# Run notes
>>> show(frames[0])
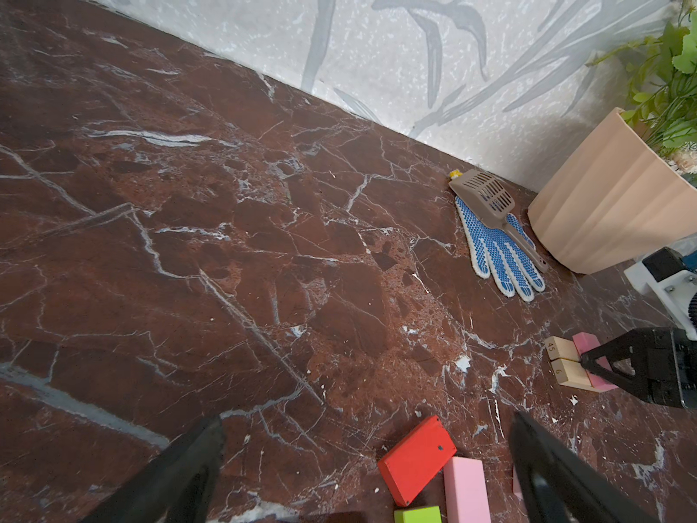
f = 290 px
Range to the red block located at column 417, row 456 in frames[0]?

0.218 m

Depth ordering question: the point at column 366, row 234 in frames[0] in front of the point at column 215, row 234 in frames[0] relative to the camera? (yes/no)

No

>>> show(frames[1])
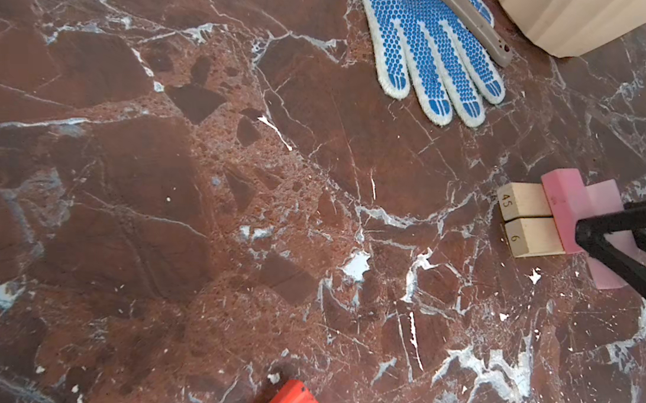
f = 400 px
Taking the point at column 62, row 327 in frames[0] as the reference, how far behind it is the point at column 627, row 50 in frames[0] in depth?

0.235 m

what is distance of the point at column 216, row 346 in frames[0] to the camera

0.223 m

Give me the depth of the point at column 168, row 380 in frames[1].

0.177 m

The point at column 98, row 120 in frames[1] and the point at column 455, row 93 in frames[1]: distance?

0.256 m

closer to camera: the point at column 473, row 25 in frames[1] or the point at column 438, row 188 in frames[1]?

The point at column 438, row 188 in frames[1]

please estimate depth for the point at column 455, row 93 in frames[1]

0.326 m

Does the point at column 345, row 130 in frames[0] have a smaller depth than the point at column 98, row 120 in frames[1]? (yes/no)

No

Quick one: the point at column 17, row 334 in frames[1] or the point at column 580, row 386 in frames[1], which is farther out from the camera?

The point at column 580, row 386 in frames[1]

